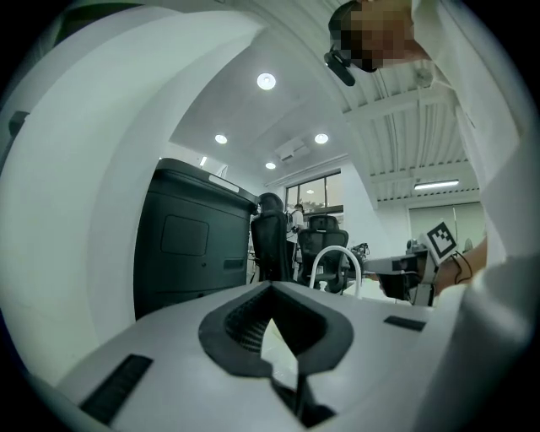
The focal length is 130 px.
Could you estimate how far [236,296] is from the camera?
0.080m

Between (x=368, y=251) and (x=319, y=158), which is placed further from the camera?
(x=319, y=158)

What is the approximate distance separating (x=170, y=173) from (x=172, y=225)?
0.560 feet

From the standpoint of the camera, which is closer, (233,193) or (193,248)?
(193,248)

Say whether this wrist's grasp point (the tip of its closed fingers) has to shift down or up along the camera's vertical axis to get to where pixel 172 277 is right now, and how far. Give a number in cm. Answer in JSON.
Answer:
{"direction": "down", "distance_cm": 14.5}

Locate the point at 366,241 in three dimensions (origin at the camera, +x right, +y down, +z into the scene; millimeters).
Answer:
(3504, 912, 3912)

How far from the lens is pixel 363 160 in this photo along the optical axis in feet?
6.258

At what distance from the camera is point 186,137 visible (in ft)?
16.732

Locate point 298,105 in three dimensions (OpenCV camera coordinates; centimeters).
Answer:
(100.9, -391.9, 357.3)

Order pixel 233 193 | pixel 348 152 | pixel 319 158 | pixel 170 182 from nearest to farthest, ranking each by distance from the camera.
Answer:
1. pixel 170 182
2. pixel 233 193
3. pixel 348 152
4. pixel 319 158

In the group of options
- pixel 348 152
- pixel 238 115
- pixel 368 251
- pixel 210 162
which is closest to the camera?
pixel 348 152

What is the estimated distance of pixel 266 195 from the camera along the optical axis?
0.901 meters

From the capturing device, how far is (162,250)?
0.325m

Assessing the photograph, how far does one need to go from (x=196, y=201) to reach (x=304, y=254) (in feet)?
3.973

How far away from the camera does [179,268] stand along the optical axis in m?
0.355

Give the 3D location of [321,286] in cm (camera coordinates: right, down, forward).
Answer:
(26.0, 35.4, 57.1)

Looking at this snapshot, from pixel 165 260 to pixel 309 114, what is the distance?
5577 millimetres

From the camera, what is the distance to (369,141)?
1695 mm

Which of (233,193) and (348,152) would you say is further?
(348,152)

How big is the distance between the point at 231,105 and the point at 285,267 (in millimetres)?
5554

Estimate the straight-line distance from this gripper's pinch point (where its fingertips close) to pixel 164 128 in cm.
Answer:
40.2

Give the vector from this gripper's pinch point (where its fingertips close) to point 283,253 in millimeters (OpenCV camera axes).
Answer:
(72, 166, 623)

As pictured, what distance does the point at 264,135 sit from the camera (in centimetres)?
507.4

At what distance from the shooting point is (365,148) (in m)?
1.891

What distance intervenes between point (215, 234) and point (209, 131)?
21.012 ft

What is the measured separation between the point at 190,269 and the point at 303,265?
1.222 metres

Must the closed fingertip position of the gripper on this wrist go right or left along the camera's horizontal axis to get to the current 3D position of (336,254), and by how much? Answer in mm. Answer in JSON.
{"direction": "right", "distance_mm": 674}
